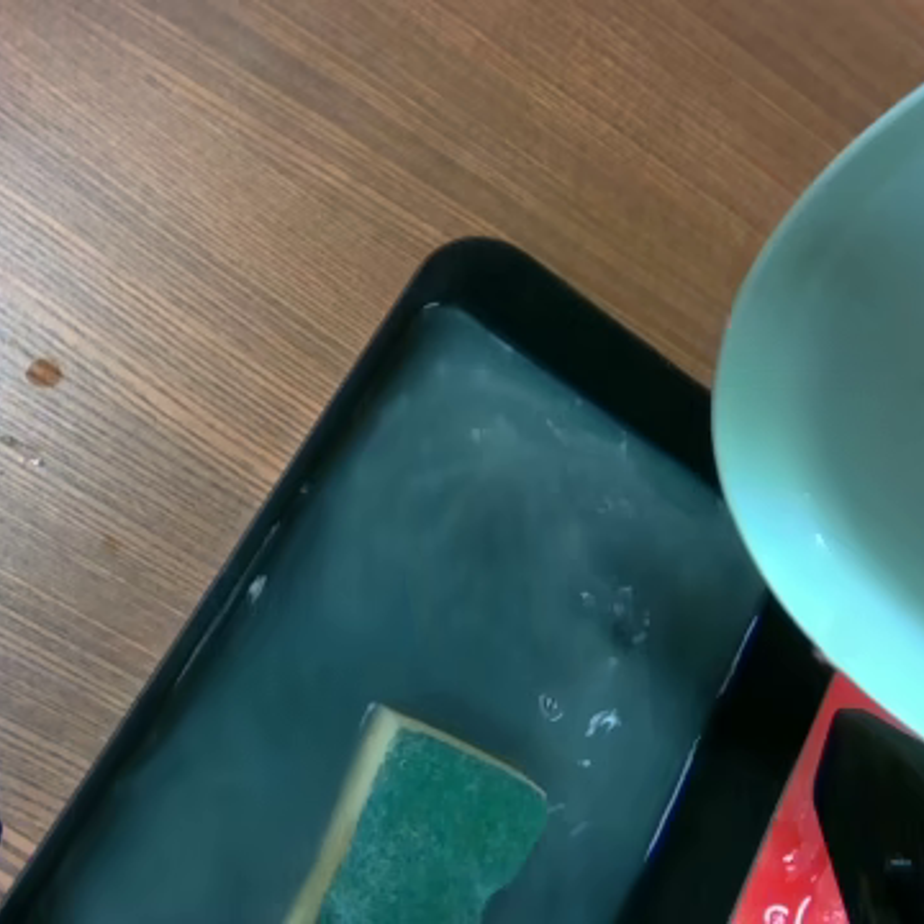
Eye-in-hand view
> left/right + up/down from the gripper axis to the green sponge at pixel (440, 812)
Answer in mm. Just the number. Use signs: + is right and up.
(11, -124)
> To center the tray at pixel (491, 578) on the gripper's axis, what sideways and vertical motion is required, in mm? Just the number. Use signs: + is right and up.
(30, -88)
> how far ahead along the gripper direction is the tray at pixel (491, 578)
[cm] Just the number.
16.7
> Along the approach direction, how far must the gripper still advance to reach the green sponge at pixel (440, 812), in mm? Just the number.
101
